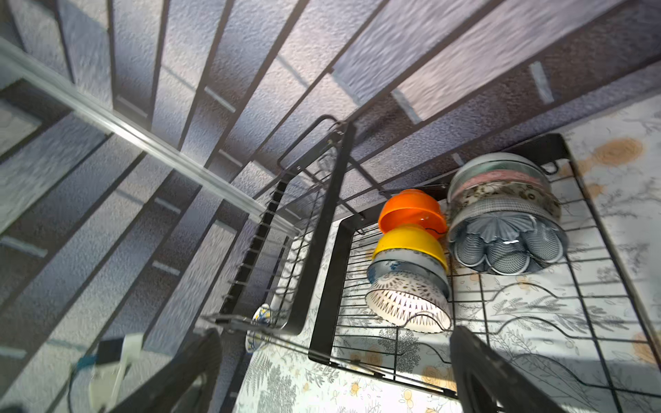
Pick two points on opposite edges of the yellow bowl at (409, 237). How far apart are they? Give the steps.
Actual size ≈ 8.8 cm
Opposite edges: (380, 239), (443, 250)
Size in the image = sqrt((443 - 380)^2 + (250 - 239)^2) = 64 px
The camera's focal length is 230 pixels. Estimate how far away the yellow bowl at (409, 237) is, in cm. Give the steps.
Distance = focal length * actual size / size in the image = 230 * 8.8 / 64 = 31.6 cm
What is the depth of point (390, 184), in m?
0.59
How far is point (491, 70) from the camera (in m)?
0.35
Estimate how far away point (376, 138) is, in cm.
50.1
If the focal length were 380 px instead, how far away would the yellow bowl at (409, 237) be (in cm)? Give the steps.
Distance = focal length * actual size / size in the image = 380 * 8.8 / 64 = 52.3 cm
